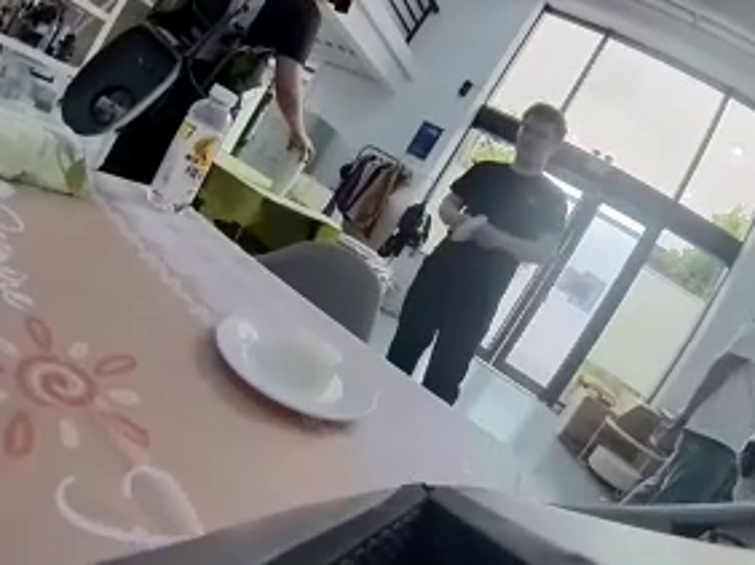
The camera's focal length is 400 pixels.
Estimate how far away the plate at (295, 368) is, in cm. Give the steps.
Physical size ≈ 15.0 cm
Opposite edges: (217, 329), (373, 407)
Size in pixels = √((373 − 217)² + (407 − 329)²) = 174 px
Distance from the camera = focal length × physical size ÷ size in pixels = 400 × 15.0 ÷ 174 = 34.5 cm
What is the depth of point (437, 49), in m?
4.51
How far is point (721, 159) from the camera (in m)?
3.76
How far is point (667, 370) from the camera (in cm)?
389.4
